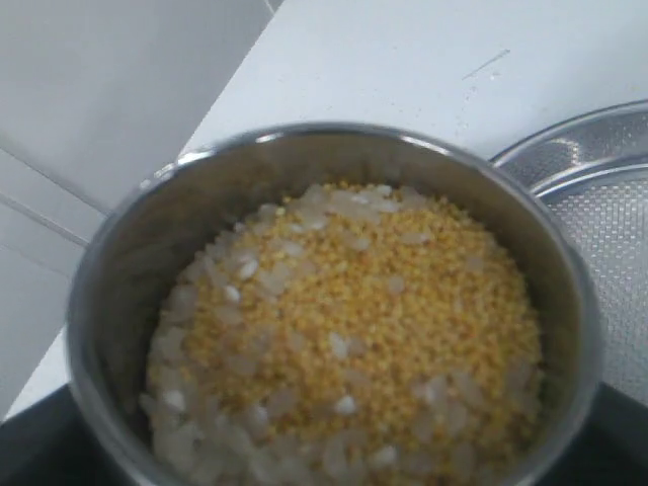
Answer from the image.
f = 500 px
**Question:** Range to the sieve at (608,191)?
**Answer:** Approximately 25.1 cm

**Question:** At what distance from the camera does the grains at (344,325) appear?
**Answer:** Approximately 8.4 cm

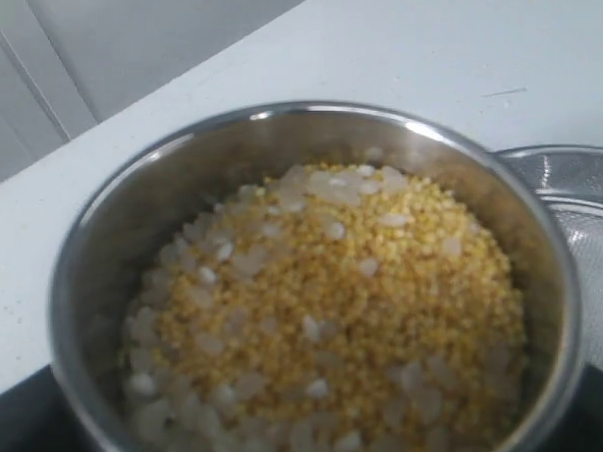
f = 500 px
**Question:** Range to the grains at (328,316)?
**Answer:** Approximately 8.6 cm

**Question:** At what distance from the camera does the sieve at (593,213) appear?
**Answer:** Approximately 30.4 cm

